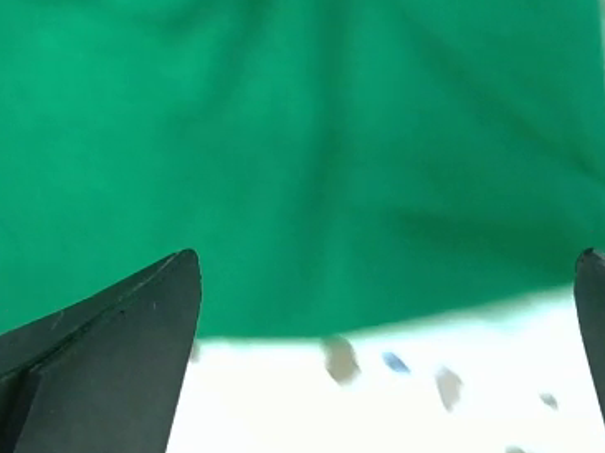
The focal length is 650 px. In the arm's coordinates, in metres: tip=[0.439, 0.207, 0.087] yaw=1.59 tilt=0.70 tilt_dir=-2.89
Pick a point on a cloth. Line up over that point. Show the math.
Cloth: at (266, 27)
Going straight down, the gripper lands at: (429, 204)
Offset right in the picture ≈ -0.052 m
Offset up in the picture ≈ 0.058 m
Picture right, in the arm's axes = (cos(yaw), sin(yaw)) = (cos(1.59), sin(1.59)) = (-0.019, 1.000)
Picture up, in the arm's axes = (-sin(yaw), cos(yaw)) = (-1.000, -0.019)
Move = offset right * picture right + offset up * picture up = -0.052 * (-0.019, 1.000) + 0.058 * (-1.000, -0.019) = (-0.057, -0.053) m
Target = tip + move = (0.439, 0.207) + (-0.057, -0.053) = (0.382, 0.154) m
Length of the move = sqrt((-0.057)^2 + (-0.053)^2) = 0.078 m
Lined up before moving (within 0.02 m)? 0.078 >= 0.02, so no
